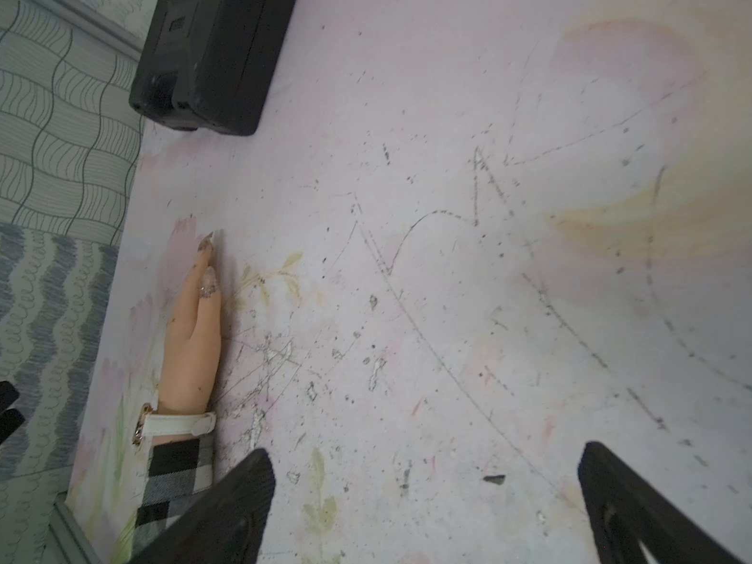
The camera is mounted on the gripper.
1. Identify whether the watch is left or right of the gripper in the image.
left
